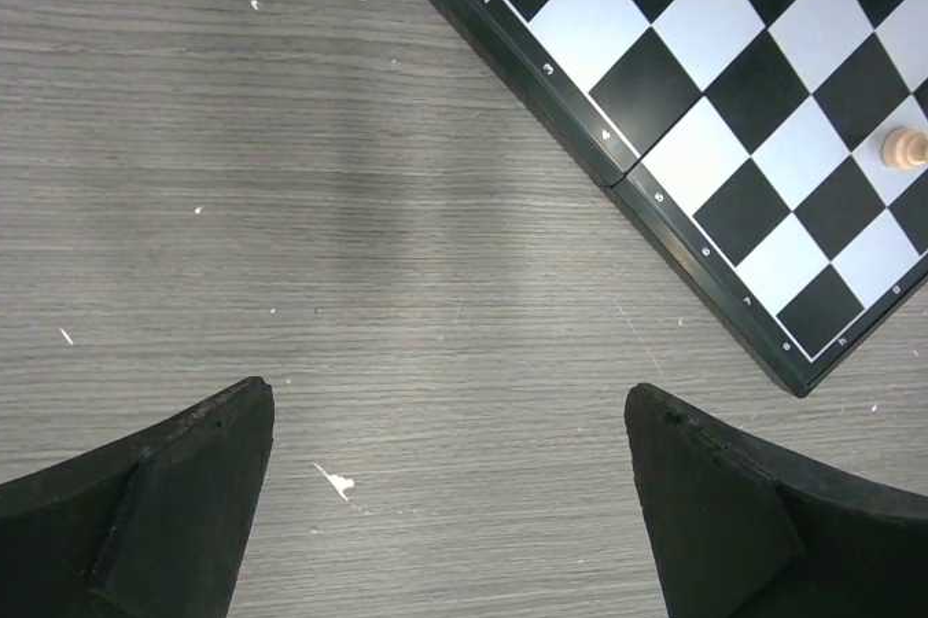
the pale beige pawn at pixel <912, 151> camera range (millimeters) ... 227
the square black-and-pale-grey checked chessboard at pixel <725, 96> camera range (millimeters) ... 218
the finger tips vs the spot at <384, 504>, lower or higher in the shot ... higher
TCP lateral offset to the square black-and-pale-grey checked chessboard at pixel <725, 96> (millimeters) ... right by 102
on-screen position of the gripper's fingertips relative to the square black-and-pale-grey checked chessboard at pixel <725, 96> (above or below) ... below
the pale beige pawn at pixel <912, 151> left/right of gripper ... right
